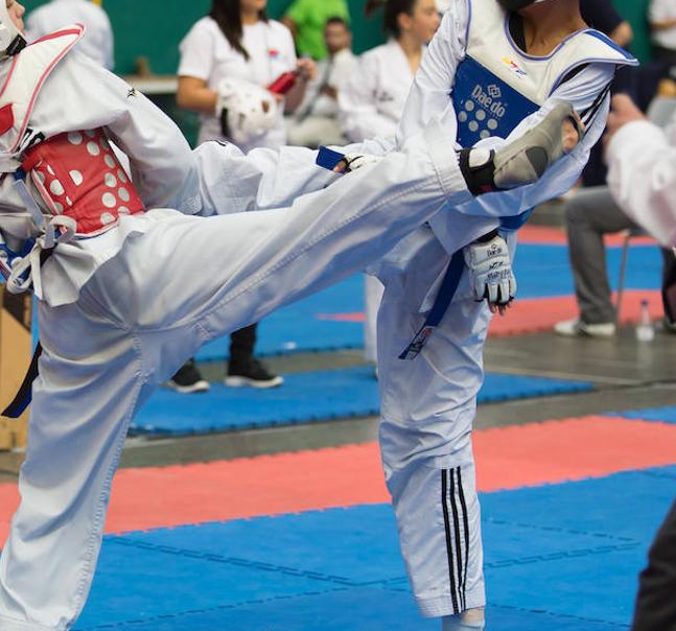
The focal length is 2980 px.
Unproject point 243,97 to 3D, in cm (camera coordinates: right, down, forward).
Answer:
(-41, -95, 1300)

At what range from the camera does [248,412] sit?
13.5m

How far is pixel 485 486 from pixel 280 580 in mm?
2486

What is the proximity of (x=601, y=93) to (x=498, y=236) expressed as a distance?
453mm

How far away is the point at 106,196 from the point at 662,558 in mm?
2517

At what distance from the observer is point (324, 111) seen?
26.5 metres

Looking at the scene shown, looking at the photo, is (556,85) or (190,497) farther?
(190,497)

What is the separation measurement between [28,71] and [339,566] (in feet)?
9.67

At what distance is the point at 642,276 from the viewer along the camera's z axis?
862 inches

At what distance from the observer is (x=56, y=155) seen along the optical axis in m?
6.90

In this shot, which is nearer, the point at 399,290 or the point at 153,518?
the point at 399,290

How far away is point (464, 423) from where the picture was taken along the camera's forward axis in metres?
7.44

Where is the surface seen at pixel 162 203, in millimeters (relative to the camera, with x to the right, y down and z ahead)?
(-430, -275, 7287)

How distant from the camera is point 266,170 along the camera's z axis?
7289 millimetres

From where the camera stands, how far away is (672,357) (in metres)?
16.5

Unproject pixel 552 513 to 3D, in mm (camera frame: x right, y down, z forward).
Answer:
(771, 712, 10747)

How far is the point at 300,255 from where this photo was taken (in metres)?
6.67

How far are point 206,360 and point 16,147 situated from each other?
8939 millimetres

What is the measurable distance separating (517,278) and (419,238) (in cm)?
1400

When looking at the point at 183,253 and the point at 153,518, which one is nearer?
the point at 183,253

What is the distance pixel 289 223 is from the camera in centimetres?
667
